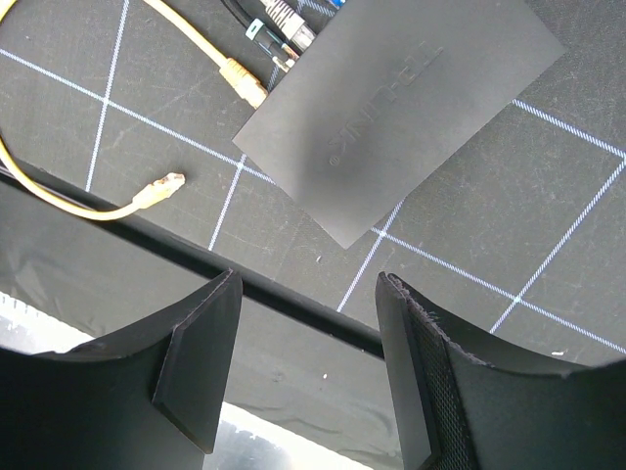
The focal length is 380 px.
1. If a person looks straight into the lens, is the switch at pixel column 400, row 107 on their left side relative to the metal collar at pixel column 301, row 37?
yes
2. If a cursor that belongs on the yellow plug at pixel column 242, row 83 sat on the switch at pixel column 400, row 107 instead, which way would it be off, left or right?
right
